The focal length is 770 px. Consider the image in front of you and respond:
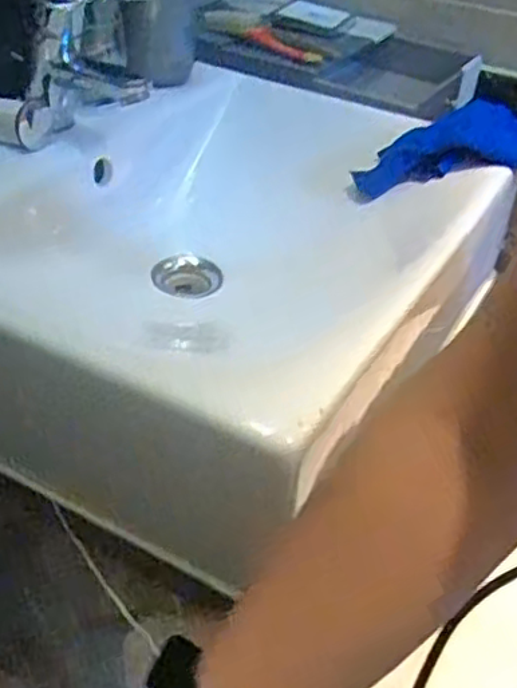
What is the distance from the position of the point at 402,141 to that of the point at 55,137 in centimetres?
29.7

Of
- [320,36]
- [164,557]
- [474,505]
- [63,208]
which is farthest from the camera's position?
[320,36]

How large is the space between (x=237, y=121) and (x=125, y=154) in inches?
5.17

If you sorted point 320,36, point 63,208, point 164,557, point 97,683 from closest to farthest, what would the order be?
point 97,683, point 164,557, point 63,208, point 320,36

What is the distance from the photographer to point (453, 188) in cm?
66.2

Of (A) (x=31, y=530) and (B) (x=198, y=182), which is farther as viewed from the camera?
(B) (x=198, y=182)

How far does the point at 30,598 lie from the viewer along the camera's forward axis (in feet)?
1.476

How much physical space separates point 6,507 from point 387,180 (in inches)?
16.26

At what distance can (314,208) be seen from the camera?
73.2cm

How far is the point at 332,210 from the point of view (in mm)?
732

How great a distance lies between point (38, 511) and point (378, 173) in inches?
15.84

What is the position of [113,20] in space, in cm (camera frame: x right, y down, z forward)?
(-13.4, -29.8, 70.2)

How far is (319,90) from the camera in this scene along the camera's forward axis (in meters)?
0.786

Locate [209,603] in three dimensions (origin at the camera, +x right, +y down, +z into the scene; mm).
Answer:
(-28, 150, 447)

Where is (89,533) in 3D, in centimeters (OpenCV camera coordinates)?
(-10.6, 11.9, 48.6)

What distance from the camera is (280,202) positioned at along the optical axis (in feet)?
2.397

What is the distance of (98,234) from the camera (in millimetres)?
655

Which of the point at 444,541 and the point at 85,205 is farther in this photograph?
the point at 85,205

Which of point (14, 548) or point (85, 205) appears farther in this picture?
point (85, 205)

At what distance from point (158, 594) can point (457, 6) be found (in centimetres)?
82.6

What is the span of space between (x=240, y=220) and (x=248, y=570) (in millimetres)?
367

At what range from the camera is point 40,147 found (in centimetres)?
62.5

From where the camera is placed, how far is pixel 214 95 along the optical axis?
766mm
